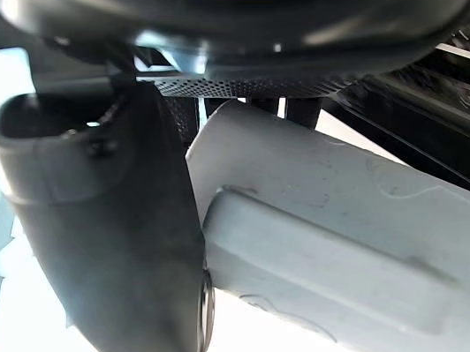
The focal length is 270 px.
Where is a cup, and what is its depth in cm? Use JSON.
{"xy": [351, 250], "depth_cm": 7.5}
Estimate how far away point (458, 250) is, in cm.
7.5
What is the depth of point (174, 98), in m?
0.109
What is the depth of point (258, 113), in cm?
9.6
